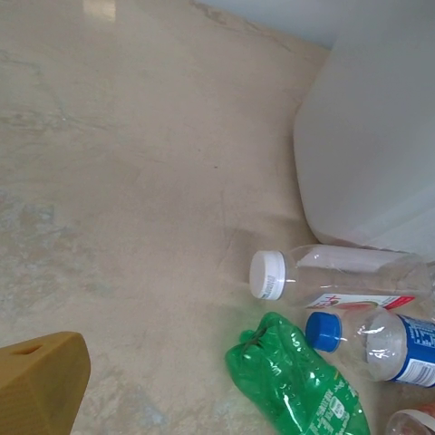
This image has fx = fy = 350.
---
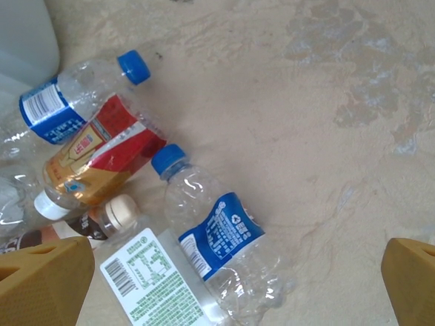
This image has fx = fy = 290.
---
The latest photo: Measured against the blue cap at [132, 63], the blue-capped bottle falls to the right in the image.
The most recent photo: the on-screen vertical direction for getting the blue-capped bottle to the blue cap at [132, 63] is up
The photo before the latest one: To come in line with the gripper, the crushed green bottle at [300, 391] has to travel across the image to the left.
